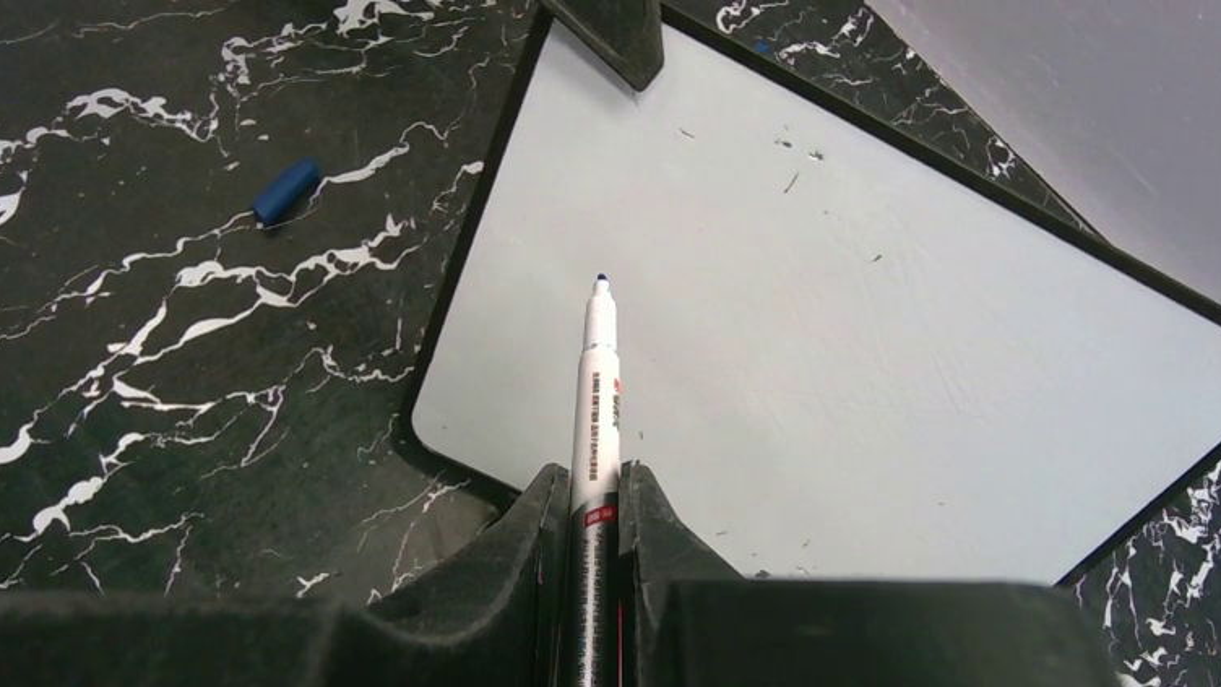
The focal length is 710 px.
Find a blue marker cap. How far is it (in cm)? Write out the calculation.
Position in the image: (297, 179)
Endpoints: (257, 216), (317, 164)
Size in the image = sqrt((317 - 257)**2 + (216 - 164)**2) = 79 px
Actual size ~ 4.2 cm
Depth = focal length * actual size / size in the image = 710 * 4.2 / 79 = 37.7 cm
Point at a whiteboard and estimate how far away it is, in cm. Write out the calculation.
Position in the image: (924, 397)
Endpoints: (478, 200), (1159, 499)
Size in the image = sqrt((1159 - 478)**2 + (499 - 200)**2) = 744 px
Actual size ~ 28.7 cm
Depth = focal length * actual size / size in the image = 710 * 28.7 / 744 = 27.4 cm
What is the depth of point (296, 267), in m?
0.353
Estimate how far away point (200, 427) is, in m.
0.317
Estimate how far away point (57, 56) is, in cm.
35.2
